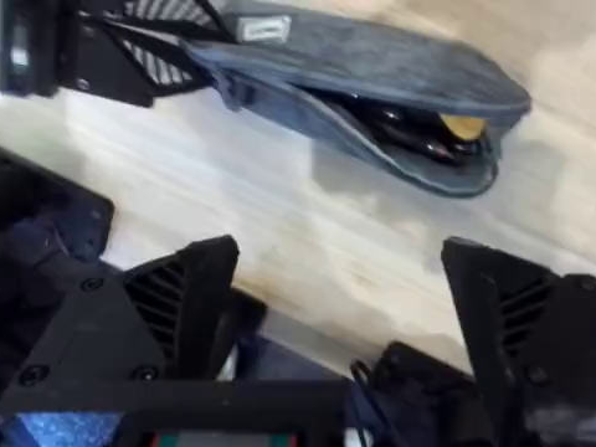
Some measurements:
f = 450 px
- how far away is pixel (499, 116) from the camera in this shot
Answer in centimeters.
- 26.7 cm or so.
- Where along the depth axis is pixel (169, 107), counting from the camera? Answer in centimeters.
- 39.7 cm, roughly.
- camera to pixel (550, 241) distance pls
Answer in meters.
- About 0.362 m.
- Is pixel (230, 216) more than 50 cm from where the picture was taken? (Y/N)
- N.
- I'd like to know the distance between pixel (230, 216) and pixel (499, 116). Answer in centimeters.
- I'd say 25.2 cm.
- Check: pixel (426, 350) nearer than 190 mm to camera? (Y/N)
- N.
